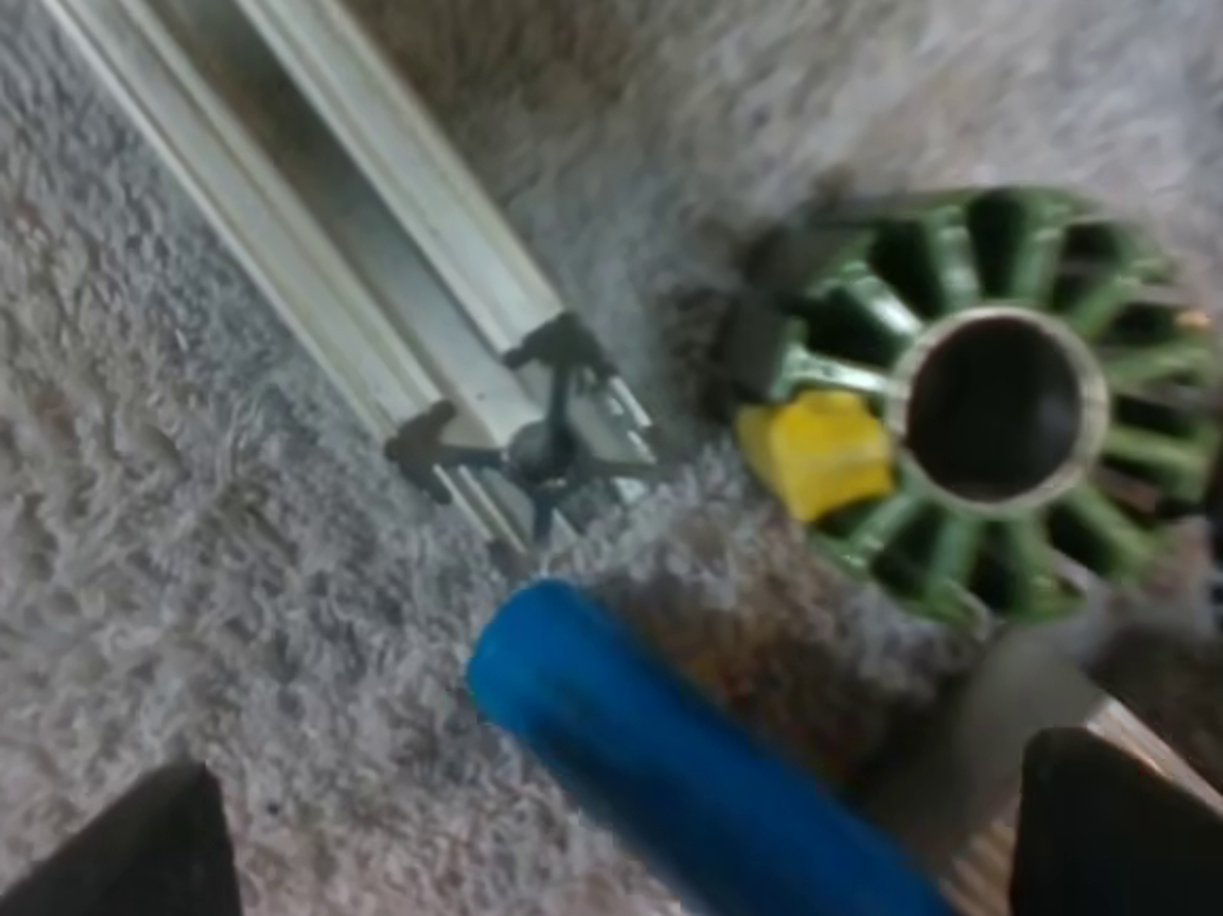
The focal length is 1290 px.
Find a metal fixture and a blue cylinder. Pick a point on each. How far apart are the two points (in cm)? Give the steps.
Metal fixture: at (217, 32), depth ≈ 12.7 cm
Blue cylinder: at (745, 834), depth ≈ 12.3 cm
Offset across the image ≈ 9.3 cm
Depth offset = 12.7 − 12.3 = 0.4 cm
Straight-line distance = √(offset across the image² + depth offset²) = √(9.3² + 0.4²) = 9.3 cm
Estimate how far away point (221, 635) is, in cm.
15.2
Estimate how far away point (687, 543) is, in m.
0.15
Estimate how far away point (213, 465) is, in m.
0.15
